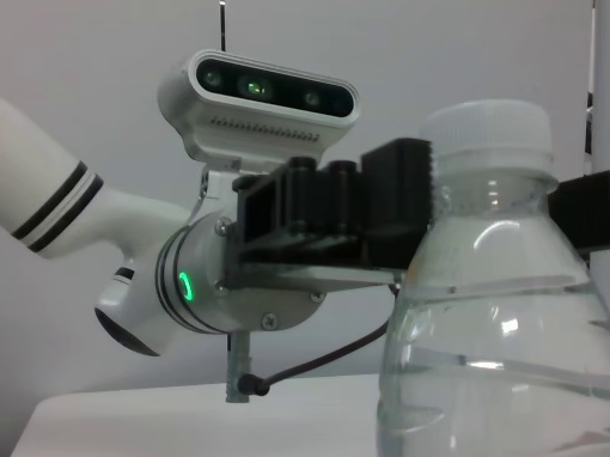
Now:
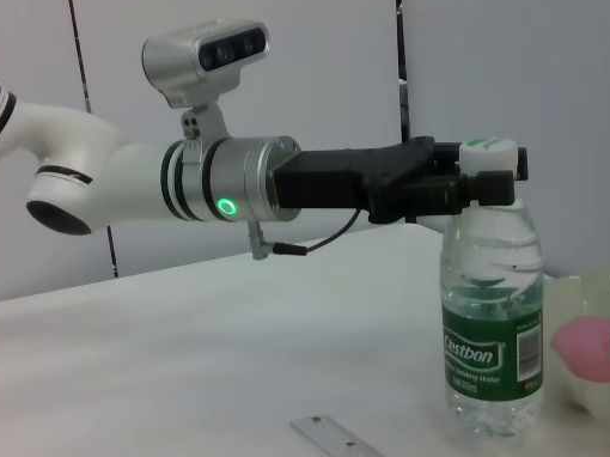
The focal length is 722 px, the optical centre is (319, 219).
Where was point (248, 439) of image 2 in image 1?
out of view
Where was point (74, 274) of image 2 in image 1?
[184, 372]
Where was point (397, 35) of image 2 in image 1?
[584, 144]
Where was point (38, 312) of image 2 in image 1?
[134, 414]
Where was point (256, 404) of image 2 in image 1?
out of view
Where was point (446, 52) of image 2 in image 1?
out of view
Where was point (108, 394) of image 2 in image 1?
out of view
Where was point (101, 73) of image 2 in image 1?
hidden
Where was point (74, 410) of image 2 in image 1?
out of view
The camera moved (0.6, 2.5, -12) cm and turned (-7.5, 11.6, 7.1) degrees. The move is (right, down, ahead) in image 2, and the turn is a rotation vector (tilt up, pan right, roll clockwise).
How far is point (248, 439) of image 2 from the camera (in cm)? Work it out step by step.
Same point in image 1: out of view, so can't triangulate
Depth ≈ 51.0 cm
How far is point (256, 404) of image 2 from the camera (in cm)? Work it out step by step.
Same point in image 1: out of view, so can't triangulate
Depth ≈ 55.5 cm
